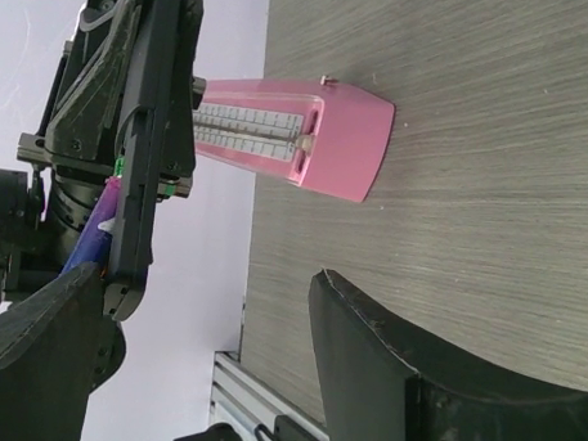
[INFO] point x=54, y=296 camera range: 4.4 inches.
[INFO] farther from viewpoint point x=228, y=88 vs point x=237, y=356: Point x=237, y=356.
[INFO] point x=43, y=376 z-depth: 3.6 inches.
[INFO] depth to point x=312, y=111: 18.9 inches.
